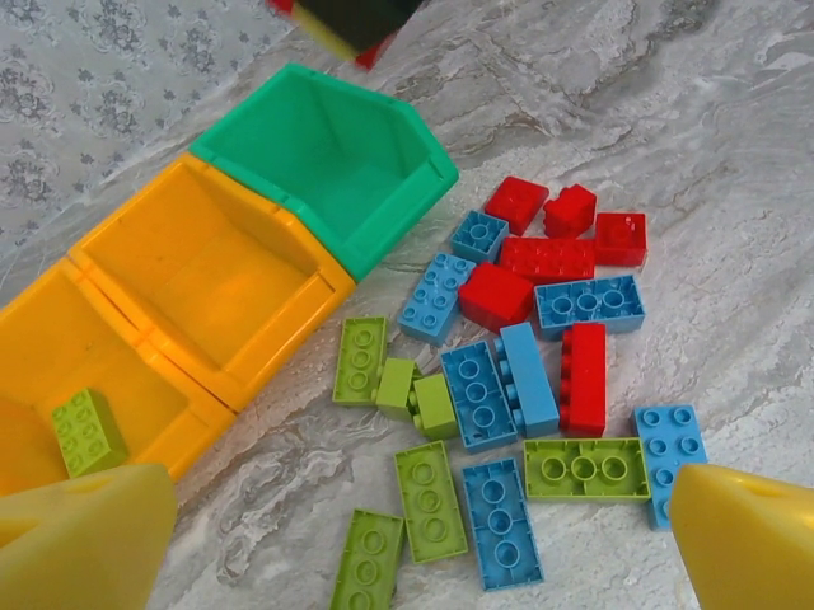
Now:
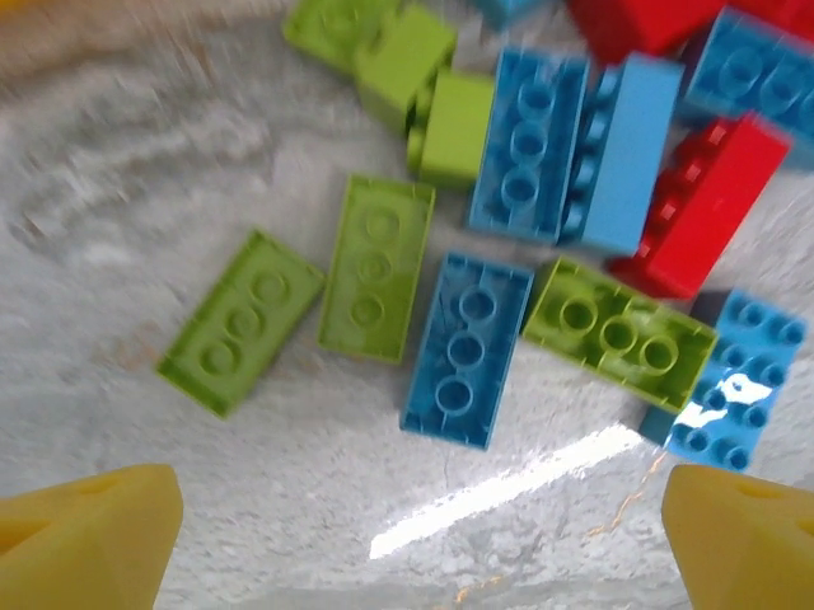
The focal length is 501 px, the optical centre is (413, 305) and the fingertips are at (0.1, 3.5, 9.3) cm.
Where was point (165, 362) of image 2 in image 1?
out of view
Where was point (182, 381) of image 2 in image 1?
out of view
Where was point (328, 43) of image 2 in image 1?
[357, 393]
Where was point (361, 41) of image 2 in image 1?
[372, 386]
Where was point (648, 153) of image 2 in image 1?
[536, 366]
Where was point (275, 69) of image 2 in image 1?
[335, 420]
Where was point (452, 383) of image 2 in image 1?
[502, 546]
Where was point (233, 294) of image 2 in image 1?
[355, 556]
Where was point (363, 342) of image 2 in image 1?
[441, 549]
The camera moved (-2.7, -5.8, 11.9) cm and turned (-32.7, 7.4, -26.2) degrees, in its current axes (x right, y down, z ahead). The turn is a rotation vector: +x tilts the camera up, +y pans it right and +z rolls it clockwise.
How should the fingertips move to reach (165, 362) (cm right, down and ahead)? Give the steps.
Same point in image 1: out of view, so can't triangulate
Depth ≈ 17.8 cm
Right of the camera = (x - centre x) · depth / focal length = (165 - 413) · 17.8 / 501 = -8.8 cm
Down from the camera = (y - centre y) · depth / focal length = (362 - 305) · 17.8 / 501 = 2.0 cm
From the fingertips = (right, down, depth) - fingertips = (-8.8, 2.0, 17.8) - (0.1, 3.5, 9.3) = (-8.9, -1.5, 8.5) cm
Between the fingers? no
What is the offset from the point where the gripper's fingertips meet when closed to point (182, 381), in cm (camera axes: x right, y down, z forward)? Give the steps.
Same point in image 1: out of view, so can't triangulate
Depth ≈ 17.8 cm
Right of the camera = (x - centre x) · depth / focal length = (182 - 413) · 17.8 / 501 = -8.2 cm
Down from the camera = (y - centre y) · depth / focal length = (381 - 305) · 17.8 / 501 = 2.7 cm
From the fingertips = (right, down, depth) - fingertips = (-8.2, 2.7, 17.8) - (0.1, 3.5, 9.3) = (-8.3, -0.8, 8.5) cm
Between the fingers? no
